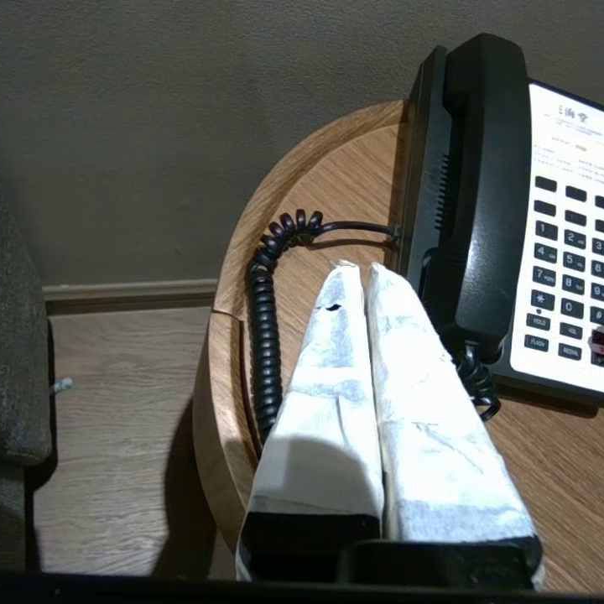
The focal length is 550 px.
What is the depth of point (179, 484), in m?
0.81
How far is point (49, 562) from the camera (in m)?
0.74
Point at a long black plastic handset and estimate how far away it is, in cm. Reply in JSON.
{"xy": [472, 267], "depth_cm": 28.7}
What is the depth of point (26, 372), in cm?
58.6
